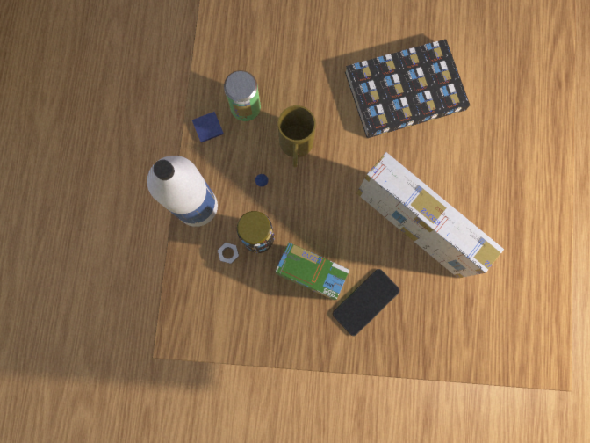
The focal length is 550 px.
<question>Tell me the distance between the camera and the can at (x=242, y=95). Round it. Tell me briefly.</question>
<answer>Close to 110 cm.</answer>
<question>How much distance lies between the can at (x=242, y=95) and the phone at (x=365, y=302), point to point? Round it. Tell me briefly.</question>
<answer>Roughly 49 cm.</answer>
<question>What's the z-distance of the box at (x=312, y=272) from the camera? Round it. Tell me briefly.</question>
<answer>It's roughly 109 cm from the lens.</answer>
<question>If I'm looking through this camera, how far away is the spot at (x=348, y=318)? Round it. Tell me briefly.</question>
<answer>Close to 114 cm.</answer>
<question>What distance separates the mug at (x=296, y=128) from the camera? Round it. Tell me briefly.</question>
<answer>The mug at (x=296, y=128) sits about 121 cm away.</answer>
